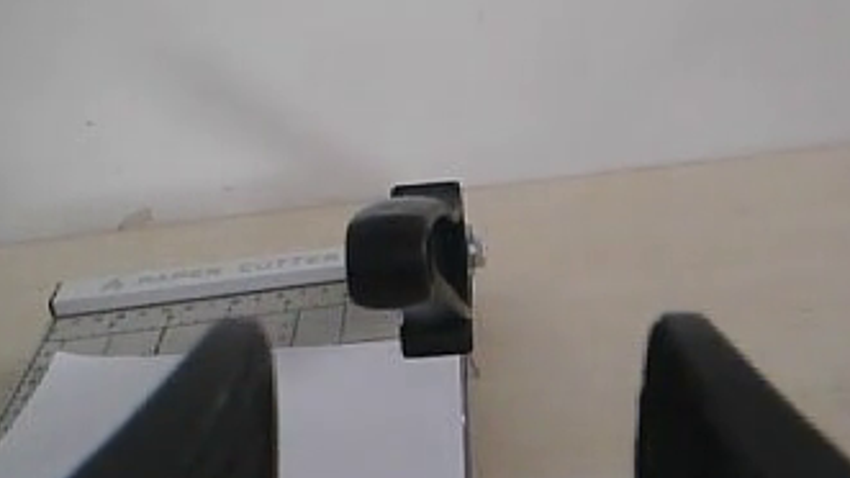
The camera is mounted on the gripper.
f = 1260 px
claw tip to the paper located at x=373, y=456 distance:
342 millimetres
